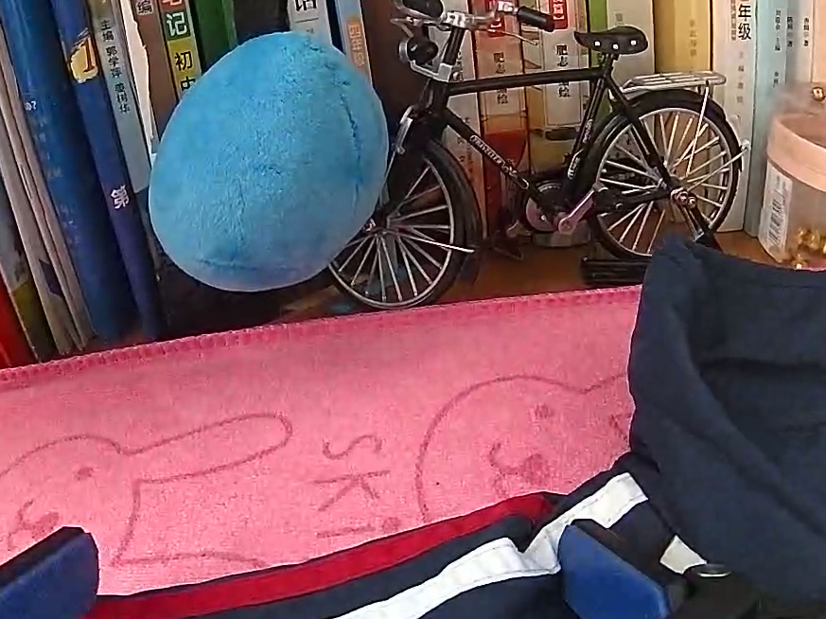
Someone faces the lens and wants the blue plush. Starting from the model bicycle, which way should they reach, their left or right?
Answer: Right.
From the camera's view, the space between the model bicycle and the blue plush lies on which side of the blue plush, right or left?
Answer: Right.
